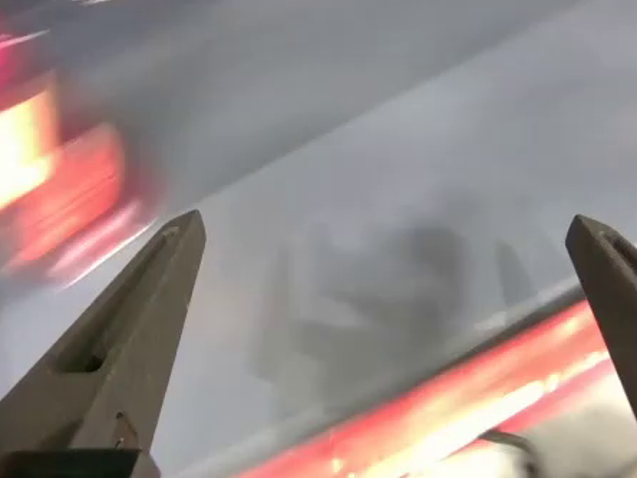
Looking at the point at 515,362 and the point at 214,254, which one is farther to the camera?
the point at 214,254

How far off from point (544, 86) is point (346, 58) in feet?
0.386

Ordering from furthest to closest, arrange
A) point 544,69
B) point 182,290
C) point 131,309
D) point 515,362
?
1. point 544,69
2. point 515,362
3. point 182,290
4. point 131,309

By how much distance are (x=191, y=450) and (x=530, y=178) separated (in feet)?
0.666

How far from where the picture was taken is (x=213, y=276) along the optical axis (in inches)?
9.78

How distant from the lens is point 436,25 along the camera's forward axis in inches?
11.27

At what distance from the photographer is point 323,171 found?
0.852 ft

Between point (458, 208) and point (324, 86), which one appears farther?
point (324, 86)

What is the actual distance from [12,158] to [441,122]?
0.655 ft

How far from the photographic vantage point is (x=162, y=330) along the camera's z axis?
100 millimetres

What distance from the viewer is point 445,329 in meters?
0.204

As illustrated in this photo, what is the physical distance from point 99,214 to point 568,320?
0.225 metres

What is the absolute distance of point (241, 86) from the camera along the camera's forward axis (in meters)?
0.305

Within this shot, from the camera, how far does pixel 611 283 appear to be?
0.325 feet

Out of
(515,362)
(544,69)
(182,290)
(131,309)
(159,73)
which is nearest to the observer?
(131,309)

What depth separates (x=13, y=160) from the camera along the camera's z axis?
0.651ft

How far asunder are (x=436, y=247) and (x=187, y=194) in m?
0.146

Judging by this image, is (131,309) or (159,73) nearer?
(131,309)

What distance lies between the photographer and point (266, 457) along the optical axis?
0.201 meters

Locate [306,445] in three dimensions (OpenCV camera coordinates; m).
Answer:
(-0.005, 0.088, 0.199)

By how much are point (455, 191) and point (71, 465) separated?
205 millimetres

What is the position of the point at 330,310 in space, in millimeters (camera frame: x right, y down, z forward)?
(6, 34, 222)

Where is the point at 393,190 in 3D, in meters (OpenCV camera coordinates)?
(0.039, -0.025, 0.242)
